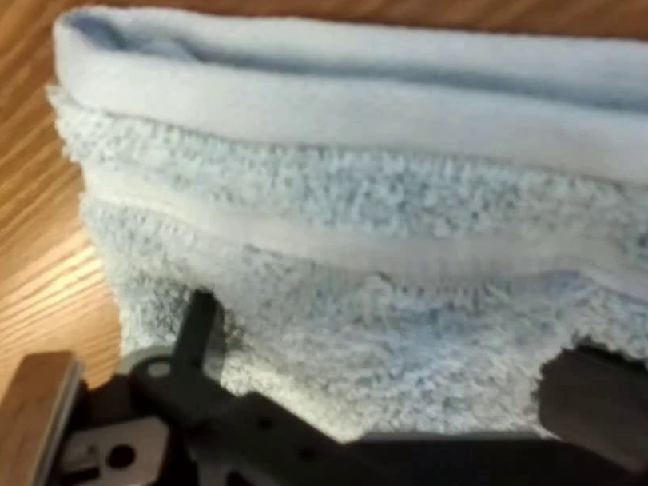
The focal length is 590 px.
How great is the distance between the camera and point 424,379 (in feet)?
0.456

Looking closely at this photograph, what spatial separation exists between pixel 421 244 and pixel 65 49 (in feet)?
0.269

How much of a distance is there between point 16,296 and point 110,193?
8.5cm

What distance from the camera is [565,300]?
12.2 cm

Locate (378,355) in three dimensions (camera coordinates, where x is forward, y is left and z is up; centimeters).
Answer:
(13.7, -1.2, -2.6)

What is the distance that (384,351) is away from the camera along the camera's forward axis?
13.6 cm

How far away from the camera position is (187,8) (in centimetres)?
10.9

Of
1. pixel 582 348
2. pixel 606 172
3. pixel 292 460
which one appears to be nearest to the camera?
pixel 292 460

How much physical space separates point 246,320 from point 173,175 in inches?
1.54

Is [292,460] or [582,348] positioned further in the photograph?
[582,348]

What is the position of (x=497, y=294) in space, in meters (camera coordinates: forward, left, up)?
(0.125, -0.036, -0.011)

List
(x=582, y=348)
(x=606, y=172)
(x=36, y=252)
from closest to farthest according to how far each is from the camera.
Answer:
(x=606, y=172)
(x=582, y=348)
(x=36, y=252)

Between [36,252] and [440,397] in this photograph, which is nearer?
[440,397]

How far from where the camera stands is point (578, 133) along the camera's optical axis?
0.336 ft

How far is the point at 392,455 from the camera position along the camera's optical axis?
0.299 ft

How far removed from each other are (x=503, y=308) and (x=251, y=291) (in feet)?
0.182

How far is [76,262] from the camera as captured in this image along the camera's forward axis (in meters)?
0.172

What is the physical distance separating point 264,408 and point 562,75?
0.073 metres

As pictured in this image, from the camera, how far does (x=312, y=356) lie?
0.142 m

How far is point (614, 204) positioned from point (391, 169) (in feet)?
0.130

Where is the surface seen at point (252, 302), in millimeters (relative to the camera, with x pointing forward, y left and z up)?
(137, 17, -14)

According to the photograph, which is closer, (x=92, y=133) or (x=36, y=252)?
(x=92, y=133)

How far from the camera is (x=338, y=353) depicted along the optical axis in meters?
0.139
